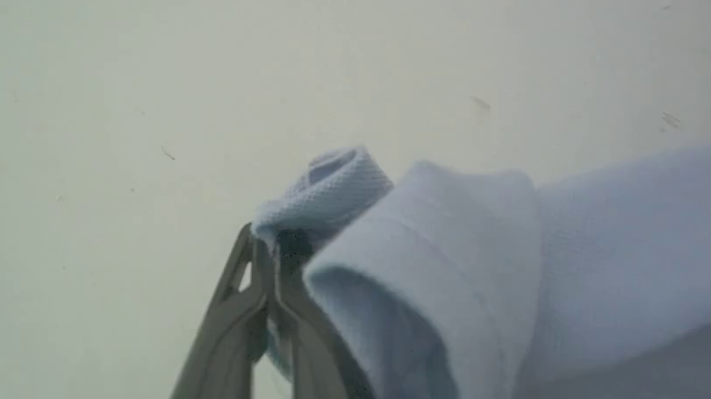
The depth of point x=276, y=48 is 292 mm.
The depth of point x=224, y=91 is 287 mm.
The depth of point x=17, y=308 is 276 mm.
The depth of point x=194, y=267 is 283 mm.
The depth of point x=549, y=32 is 295 mm.
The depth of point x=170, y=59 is 277 mm.
